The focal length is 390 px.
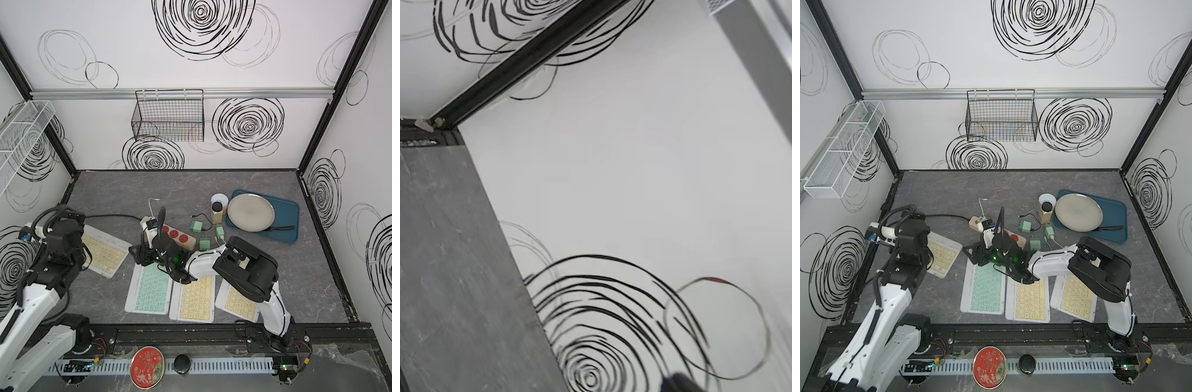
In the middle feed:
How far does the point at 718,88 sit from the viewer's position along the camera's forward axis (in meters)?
0.56

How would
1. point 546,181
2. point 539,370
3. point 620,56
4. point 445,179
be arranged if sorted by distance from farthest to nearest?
point 546,181 > point 620,56 > point 539,370 > point 445,179

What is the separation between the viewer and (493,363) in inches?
18.06

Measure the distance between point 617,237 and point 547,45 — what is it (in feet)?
0.91

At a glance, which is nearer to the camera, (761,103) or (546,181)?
(761,103)

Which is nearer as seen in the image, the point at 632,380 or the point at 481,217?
the point at 481,217

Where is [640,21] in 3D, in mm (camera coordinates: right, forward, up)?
(55, 568, 223)

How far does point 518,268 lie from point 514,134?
0.20 m

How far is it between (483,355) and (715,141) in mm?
376

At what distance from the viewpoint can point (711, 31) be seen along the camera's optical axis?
549 millimetres

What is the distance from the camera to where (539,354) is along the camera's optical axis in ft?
1.81

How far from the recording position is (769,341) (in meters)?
0.59

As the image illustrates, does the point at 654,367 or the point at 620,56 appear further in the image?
the point at 654,367

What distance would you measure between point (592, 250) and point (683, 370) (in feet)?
0.61

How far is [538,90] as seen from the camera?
1.990ft

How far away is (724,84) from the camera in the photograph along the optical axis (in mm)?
553

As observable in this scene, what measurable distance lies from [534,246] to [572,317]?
114 millimetres

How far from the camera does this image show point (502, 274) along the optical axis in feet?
1.78

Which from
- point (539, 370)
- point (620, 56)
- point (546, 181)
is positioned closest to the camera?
point (539, 370)

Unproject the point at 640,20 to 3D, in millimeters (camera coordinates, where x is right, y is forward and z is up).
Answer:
(55, 568, 226)

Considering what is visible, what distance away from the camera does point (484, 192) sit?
581 millimetres

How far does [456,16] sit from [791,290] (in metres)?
0.49

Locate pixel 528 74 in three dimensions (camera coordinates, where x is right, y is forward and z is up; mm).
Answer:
(-103, 587, 172)
